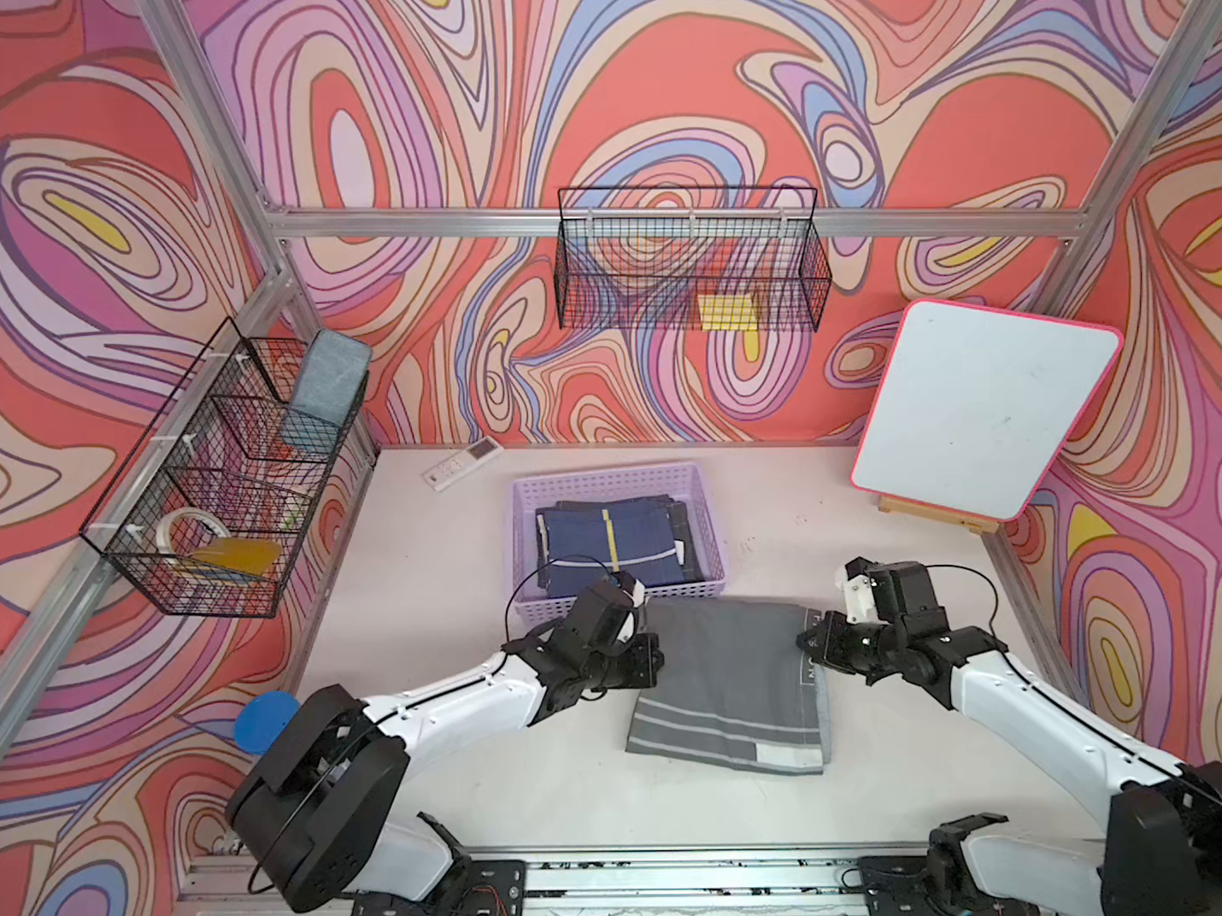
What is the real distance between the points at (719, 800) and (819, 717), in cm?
17.2
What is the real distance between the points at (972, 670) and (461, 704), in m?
0.467
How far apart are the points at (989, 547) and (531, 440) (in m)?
0.868
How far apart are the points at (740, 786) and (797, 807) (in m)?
0.077
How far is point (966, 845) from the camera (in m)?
0.641
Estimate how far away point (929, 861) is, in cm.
68.7
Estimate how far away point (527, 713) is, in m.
0.601
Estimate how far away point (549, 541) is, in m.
1.030
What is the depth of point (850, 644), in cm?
76.4
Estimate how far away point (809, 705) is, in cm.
84.6
